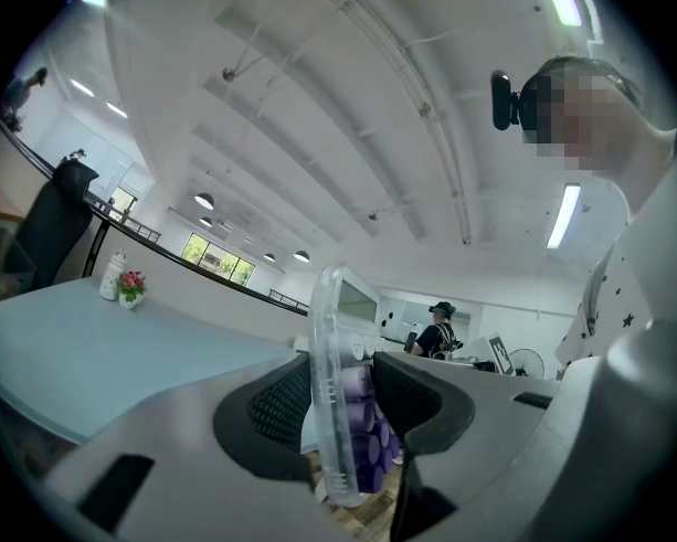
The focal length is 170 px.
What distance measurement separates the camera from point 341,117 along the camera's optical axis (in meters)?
1.958

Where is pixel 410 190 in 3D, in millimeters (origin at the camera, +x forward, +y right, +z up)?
(2899, 1385, 1566)

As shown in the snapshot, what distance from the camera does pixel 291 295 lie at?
21.339ft

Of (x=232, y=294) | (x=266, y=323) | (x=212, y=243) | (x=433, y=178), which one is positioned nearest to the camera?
(x=232, y=294)

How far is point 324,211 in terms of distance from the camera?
15.781ft

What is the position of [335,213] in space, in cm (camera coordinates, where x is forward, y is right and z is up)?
(469.8, -9.7, 167.3)

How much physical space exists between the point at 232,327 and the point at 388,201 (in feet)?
12.033

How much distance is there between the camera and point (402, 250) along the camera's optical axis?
4.280m

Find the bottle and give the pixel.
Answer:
[113, 275]

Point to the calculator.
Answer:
(334, 402)

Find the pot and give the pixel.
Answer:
[131,290]

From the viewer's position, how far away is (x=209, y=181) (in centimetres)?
430.9

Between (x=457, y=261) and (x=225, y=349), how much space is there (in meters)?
4.109

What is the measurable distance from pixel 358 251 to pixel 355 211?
1421 mm

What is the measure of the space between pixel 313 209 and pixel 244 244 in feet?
11.551

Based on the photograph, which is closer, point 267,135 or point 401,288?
point 267,135

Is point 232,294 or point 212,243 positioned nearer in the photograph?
point 232,294

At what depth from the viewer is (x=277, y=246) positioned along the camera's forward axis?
276.95 inches

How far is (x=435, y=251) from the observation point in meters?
3.657

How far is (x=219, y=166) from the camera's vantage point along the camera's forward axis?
368.2 centimetres
